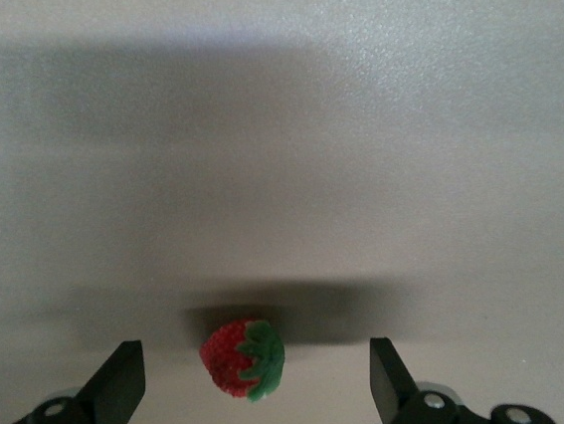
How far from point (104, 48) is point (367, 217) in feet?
0.360

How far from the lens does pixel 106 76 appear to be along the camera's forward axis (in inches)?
5.06

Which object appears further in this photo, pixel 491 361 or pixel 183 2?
pixel 491 361

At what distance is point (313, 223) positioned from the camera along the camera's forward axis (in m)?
0.149

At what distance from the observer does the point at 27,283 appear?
0.513ft

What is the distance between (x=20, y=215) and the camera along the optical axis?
0.478ft

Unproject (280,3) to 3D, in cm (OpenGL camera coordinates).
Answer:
(-0.1, 6.7, -12.2)

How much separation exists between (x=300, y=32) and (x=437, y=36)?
0.045 m

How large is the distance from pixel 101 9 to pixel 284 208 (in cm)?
9.0

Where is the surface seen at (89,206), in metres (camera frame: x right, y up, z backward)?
(-0.073, 0.002, -0.145)

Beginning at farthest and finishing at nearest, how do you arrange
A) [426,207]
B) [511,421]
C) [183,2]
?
1. [426,207]
2. [183,2]
3. [511,421]

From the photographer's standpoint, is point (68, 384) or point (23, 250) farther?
point (68, 384)

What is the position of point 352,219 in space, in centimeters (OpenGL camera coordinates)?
(2.7, -0.3, -14.9)

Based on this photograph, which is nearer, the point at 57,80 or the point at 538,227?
the point at 57,80

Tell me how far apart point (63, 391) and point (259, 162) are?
0.139 metres

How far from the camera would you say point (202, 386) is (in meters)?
0.179

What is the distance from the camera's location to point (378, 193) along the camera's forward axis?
146 mm

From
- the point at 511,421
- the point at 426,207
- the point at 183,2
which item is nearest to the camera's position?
the point at 511,421

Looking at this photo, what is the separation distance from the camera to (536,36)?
12.7cm

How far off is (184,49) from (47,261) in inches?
3.92

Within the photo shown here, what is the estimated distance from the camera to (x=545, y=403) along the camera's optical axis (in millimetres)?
187

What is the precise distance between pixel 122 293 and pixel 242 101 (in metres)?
0.093

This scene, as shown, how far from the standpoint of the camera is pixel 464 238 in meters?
0.153
